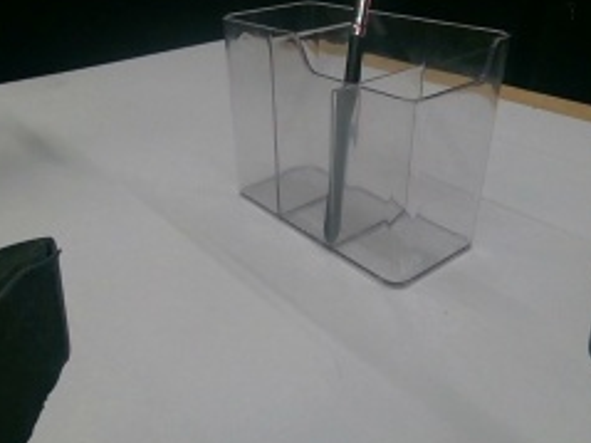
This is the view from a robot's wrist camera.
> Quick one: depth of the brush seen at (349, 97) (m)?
0.217 metres
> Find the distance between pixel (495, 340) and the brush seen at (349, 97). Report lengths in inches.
4.4 inches
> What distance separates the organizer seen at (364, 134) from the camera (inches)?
8.6 inches
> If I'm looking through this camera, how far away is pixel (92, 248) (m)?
0.272 metres
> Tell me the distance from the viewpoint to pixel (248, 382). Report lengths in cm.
19.5 centimetres
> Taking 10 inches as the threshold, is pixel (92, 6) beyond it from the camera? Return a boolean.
true
